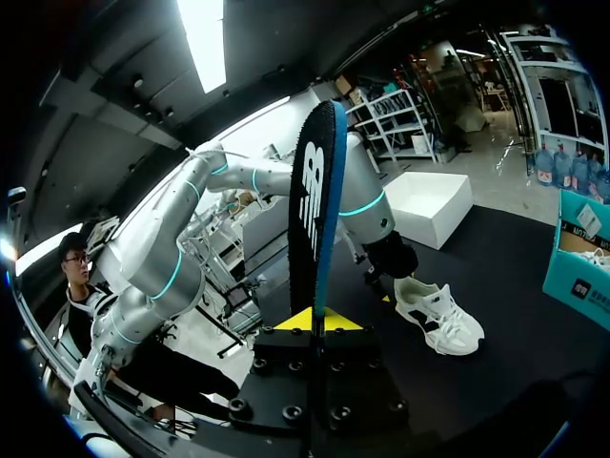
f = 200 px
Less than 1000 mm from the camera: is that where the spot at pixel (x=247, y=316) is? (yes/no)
No.
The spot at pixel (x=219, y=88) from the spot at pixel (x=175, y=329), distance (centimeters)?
The distance is about 500.5 cm.
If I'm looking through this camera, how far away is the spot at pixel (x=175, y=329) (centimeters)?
It's roughly 286.6 cm from the lens.
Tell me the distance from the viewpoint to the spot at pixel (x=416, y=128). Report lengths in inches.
115.0 in, roughly.
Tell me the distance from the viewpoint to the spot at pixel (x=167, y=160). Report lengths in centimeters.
Estimated at 343.2 cm.
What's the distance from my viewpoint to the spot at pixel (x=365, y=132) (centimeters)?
The camera is 437.4 cm from the spot at pixel (x=365, y=132).
